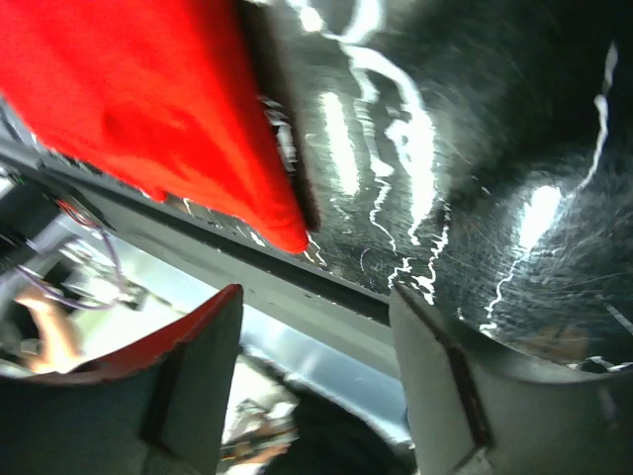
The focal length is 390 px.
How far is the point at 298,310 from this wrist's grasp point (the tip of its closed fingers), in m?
0.179

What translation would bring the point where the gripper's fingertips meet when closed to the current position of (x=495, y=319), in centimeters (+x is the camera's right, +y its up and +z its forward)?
(7.9, -1.5, 2.0)

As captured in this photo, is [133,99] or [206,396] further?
[133,99]

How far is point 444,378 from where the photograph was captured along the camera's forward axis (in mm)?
85

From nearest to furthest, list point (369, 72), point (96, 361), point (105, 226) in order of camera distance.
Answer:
1. point (96, 361)
2. point (369, 72)
3. point (105, 226)

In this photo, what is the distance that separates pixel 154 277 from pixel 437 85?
0.672 metres

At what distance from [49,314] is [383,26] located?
1.538 m

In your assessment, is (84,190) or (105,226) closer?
(84,190)

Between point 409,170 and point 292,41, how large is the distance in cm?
5.1

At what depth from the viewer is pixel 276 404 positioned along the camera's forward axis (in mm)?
959

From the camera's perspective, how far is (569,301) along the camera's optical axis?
13.2 centimetres

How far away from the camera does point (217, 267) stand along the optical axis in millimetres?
356

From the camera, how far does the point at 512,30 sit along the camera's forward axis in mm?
74

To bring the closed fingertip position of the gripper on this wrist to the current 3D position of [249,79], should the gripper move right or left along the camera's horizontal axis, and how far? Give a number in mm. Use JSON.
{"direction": "left", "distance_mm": 20}

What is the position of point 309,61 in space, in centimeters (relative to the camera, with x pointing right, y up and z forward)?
(-0.3, 5.0, 10.7)

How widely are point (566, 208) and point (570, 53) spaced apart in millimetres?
43

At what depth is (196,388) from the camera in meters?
0.092

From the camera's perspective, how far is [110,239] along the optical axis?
58.4 cm

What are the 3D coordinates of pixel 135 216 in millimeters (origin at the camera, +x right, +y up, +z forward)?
(-177, 24, 367)

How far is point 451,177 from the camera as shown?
11.4 centimetres

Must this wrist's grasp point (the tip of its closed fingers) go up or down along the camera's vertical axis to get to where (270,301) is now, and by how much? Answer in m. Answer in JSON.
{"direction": "down", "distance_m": 0.034}

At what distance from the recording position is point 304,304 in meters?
0.300

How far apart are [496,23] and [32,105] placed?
262 millimetres

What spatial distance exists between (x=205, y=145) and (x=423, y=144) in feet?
0.295

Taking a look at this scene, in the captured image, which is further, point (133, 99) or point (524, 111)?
point (133, 99)

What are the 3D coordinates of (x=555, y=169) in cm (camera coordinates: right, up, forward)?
(5.7, 1.8, 9.4)

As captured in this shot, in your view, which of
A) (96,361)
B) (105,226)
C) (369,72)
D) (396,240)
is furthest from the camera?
(105,226)
